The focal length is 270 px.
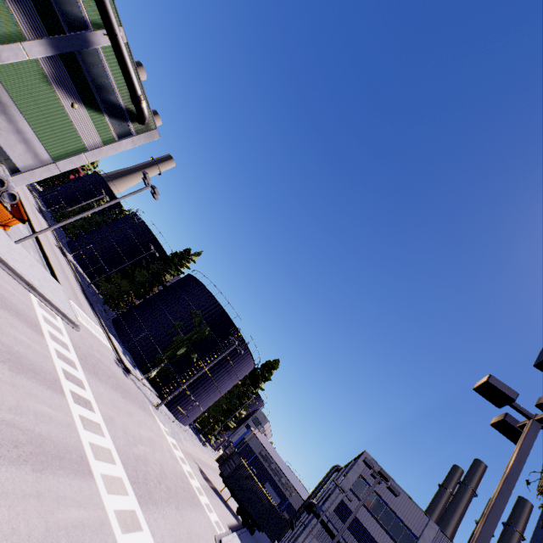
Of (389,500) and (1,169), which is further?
(389,500)

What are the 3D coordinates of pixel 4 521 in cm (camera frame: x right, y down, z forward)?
(-567, 531, 577)

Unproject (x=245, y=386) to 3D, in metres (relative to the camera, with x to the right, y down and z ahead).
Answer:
(-4.60, 20.42, 48.22)

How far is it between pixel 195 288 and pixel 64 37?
27.1 m

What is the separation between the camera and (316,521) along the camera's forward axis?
2716 centimetres

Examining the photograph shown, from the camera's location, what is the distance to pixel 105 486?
33.2 ft

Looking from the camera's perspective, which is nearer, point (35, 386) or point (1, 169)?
point (35, 386)

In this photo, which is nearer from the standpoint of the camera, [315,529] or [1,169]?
[1,169]

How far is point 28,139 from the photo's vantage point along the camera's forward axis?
22500 mm

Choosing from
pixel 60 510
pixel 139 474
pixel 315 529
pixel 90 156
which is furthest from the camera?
pixel 315 529

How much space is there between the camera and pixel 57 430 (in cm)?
959

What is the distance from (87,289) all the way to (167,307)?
10489 millimetres

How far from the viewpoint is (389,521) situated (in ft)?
93.2

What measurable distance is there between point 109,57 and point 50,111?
6766 mm

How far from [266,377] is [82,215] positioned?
40146 mm

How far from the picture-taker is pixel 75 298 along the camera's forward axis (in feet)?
84.7

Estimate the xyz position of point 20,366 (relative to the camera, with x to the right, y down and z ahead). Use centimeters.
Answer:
(-930, 351, 1007)

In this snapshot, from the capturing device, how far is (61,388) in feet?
39.0

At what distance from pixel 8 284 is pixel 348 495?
34091mm

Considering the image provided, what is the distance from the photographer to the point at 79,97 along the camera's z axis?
23156 millimetres

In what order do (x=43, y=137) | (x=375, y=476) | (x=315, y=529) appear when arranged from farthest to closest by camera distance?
1. (x=315, y=529)
2. (x=43, y=137)
3. (x=375, y=476)

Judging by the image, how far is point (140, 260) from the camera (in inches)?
1829

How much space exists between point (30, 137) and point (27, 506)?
27144 millimetres
